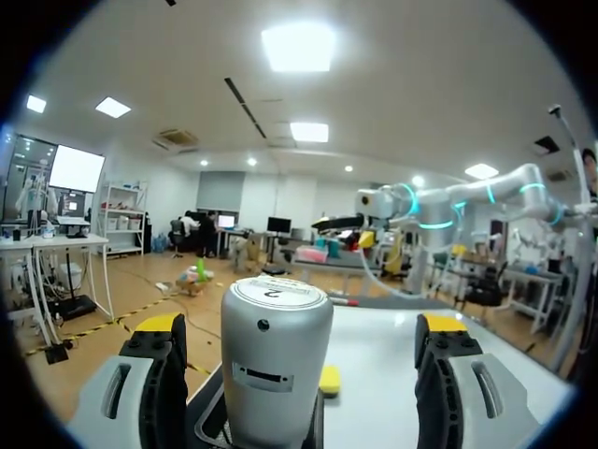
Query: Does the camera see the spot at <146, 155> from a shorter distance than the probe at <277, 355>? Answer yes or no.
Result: No
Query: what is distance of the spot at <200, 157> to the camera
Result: 4.07m
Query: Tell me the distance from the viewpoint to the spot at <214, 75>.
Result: 1.57m
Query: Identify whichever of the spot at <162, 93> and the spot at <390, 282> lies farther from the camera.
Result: The spot at <390, 282>
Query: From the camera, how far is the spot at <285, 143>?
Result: 3.60m
